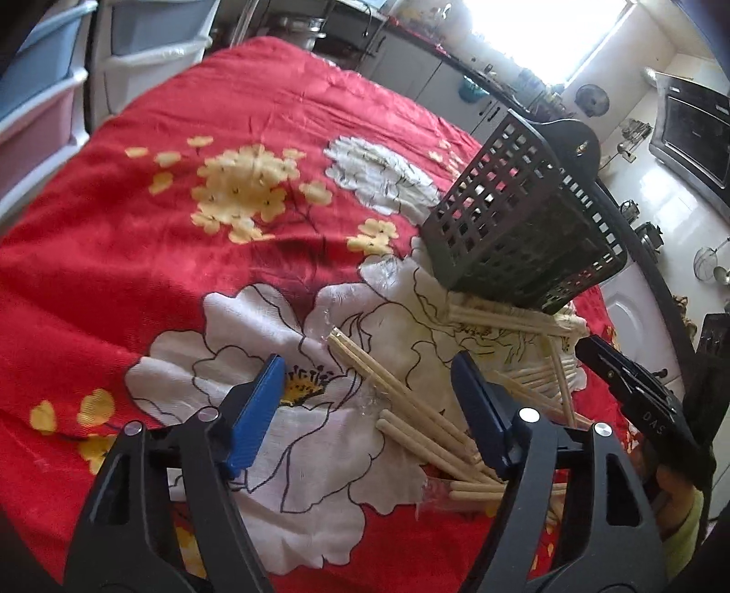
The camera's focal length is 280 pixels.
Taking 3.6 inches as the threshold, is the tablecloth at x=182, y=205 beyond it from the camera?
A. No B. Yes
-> B.
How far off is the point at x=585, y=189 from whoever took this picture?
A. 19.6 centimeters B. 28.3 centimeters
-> A.
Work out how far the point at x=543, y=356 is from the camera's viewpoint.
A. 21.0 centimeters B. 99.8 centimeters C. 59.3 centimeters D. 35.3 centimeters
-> A.
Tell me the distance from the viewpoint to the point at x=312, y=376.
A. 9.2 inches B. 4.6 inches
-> B.
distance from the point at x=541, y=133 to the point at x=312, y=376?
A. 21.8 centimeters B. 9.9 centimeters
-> A.
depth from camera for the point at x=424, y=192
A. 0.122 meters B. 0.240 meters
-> B.
